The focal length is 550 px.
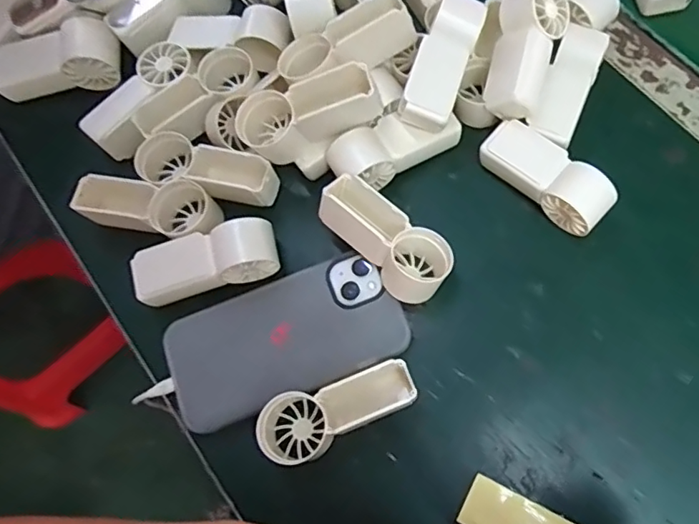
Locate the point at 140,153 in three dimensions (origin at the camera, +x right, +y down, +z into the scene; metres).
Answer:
(-0.143, -0.076, 0.404)

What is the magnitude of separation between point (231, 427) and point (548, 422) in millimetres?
197

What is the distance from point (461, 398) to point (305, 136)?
0.20 m

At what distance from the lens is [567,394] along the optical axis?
0.33 m

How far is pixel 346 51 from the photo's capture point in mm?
363

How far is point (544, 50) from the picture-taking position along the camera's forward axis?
360 mm

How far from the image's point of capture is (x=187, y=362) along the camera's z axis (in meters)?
0.37

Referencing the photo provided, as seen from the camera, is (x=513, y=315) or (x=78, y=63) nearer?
(x=513, y=315)

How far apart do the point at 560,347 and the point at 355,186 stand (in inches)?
6.66

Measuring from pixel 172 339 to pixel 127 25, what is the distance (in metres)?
0.24

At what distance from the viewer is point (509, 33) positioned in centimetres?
36.6

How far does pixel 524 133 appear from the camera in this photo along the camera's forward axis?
0.36m

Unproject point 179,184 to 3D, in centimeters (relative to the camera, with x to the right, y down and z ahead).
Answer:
(-11.4, -5.3, 39.5)

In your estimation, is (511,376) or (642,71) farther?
(642,71)

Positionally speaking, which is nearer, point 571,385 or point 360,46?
point 571,385

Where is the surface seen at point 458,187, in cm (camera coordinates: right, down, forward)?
(7.9, -5.4, 38.9)

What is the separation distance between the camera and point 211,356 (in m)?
0.37

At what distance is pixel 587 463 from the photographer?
0.32 meters

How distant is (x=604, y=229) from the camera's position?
1.173ft

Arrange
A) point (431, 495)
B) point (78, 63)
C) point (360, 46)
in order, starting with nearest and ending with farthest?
point (431, 495)
point (360, 46)
point (78, 63)

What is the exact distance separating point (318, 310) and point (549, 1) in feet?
0.85

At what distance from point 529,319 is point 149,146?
287mm

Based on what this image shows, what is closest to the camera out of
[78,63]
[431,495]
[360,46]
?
[431,495]
